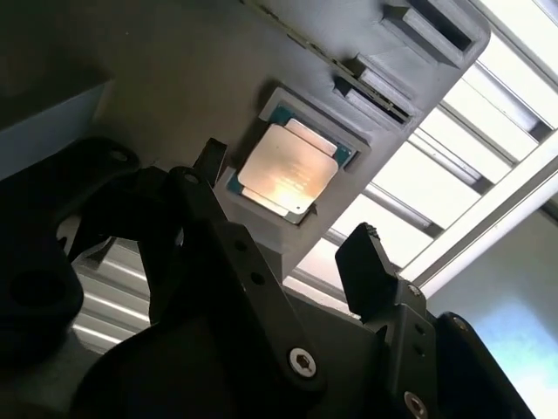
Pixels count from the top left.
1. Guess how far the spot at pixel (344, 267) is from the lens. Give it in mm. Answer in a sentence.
The camera sees the spot at pixel (344, 267) at a depth of 147 mm.
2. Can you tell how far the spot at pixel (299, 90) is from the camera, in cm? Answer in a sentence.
Looking through the camera, the spot at pixel (299, 90) is about 17.1 cm away.
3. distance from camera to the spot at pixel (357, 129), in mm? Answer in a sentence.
The estimated depth of the spot at pixel (357, 129) from the camera is 180 mm.
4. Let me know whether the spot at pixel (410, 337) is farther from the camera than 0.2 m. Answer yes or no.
no
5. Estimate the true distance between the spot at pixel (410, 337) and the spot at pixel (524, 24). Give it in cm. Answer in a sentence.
The Euclidean distance from the spot at pixel (410, 337) to the spot at pixel (524, 24) measures 16.6 cm.
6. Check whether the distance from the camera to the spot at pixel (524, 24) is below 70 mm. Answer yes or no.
no
